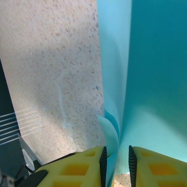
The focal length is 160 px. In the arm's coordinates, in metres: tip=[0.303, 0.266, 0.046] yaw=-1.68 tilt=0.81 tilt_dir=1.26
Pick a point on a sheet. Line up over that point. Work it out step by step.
Sheet: pixel (174, 78)
Going straight down, the gripper lands at: (154, 129)
Error right in the image ≈ 0.013 m
Error up in the image ≈ 0.042 m
Image right, in the arm's axes = (cos(yaw), sin(yaw)) = (cos(-1.68), sin(-1.68)) = (-0.109, -0.994)
Image up, in the arm's axes = (-sin(yaw), cos(yaw)) = (0.994, -0.109)
Move = error right × image right + error up × image up = 0.013 × (-0.109, -0.994) + 0.042 × (0.994, -0.109) = (0.040, -0.018) m
Target = tip + move = (0.303, 0.266) + (0.040, -0.018) = (0.343, 0.248) m
Distance to move = √(0.040² + (-0.018)²) = 0.044 m
Lined up before moving (within 0.02 m)? 0.044 ≥ 0.02, so no
